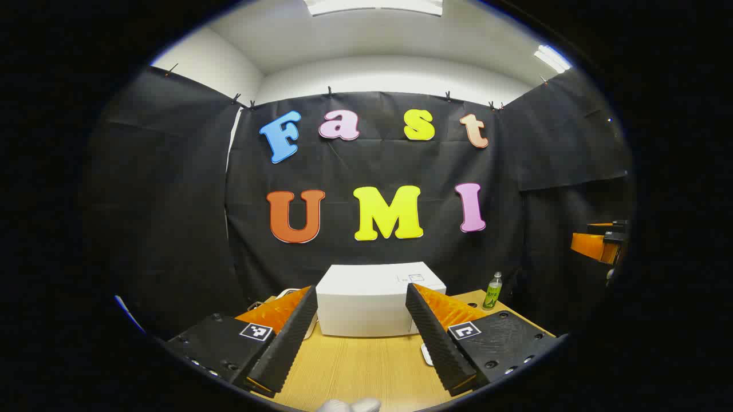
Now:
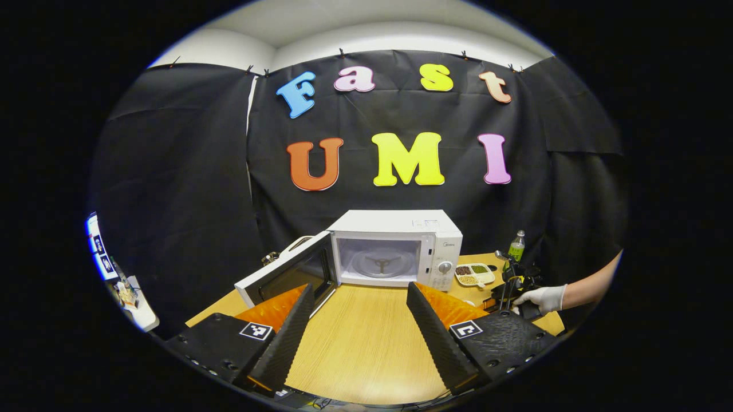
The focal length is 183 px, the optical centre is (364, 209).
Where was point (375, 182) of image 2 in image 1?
[357, 236]
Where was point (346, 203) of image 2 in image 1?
[328, 257]
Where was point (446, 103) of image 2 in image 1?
[427, 153]
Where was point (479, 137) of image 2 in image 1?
[456, 188]
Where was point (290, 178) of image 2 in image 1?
[269, 228]
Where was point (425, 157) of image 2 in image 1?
[404, 211]
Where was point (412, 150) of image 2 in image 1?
[392, 204]
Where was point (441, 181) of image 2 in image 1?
[419, 233]
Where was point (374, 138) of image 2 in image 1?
[356, 192]
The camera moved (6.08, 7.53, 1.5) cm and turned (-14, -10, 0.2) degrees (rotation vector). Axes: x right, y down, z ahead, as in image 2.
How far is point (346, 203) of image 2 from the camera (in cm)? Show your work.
Same point in image 1: (328, 257)
Lens distortion: too large to triangulate
Estimated depth ≈ 89.2 cm
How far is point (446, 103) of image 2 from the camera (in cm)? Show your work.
Same point in image 1: (427, 153)
Lens distortion: too large to triangulate
Estimated depth ≈ 71.6 cm
